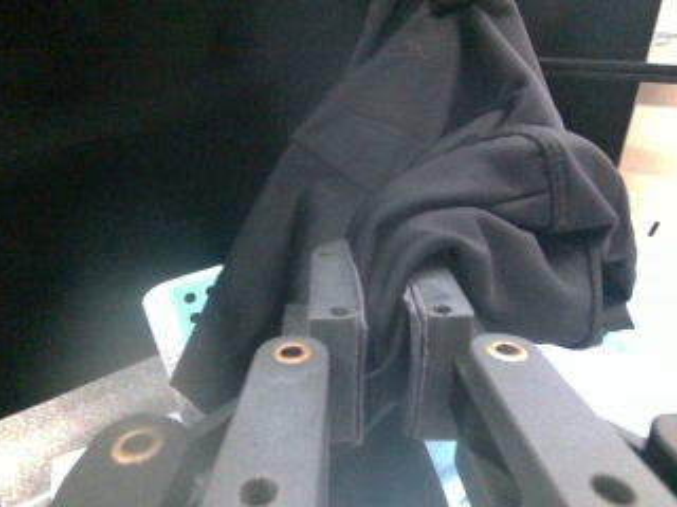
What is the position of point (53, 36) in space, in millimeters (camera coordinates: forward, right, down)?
(725, -458, -349)

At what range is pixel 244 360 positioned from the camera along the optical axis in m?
0.163

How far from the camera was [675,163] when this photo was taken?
4.394 ft

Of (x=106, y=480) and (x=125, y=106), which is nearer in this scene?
(x=106, y=480)

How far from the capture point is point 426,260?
10.4cm

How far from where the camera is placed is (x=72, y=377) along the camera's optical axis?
102.4cm

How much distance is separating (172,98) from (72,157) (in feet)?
0.674

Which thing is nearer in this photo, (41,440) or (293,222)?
(293,222)

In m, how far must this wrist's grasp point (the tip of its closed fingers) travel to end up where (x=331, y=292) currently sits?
0.024

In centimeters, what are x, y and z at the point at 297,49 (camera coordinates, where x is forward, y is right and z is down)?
(87.2, -7.9, -38.9)

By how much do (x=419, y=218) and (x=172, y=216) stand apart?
2.915ft

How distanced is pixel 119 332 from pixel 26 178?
0.383 metres

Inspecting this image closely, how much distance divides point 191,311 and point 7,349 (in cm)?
85.9

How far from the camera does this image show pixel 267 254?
16.2 cm

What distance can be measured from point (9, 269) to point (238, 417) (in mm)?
1004

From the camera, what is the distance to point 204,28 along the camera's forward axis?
0.803 meters

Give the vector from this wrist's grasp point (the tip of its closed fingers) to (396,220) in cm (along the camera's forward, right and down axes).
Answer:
(0.1, 0.8, -1.4)

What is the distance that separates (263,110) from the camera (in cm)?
89.3

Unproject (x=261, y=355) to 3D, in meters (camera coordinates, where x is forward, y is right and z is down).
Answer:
(0.071, -0.012, 0.016)

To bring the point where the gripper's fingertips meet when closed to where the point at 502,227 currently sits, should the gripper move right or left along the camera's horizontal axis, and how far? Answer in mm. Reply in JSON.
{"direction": "right", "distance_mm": 32}

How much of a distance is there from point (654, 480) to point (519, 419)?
1.4cm

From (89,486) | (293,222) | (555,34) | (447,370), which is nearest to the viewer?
(89,486)

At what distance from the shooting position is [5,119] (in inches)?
29.25

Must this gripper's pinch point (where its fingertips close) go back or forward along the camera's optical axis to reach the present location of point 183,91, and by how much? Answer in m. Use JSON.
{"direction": "forward", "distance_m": 0.715}

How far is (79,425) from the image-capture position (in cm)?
121.0

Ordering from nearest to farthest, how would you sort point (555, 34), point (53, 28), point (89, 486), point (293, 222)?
point (89, 486)
point (293, 222)
point (53, 28)
point (555, 34)

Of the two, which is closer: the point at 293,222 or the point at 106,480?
the point at 106,480
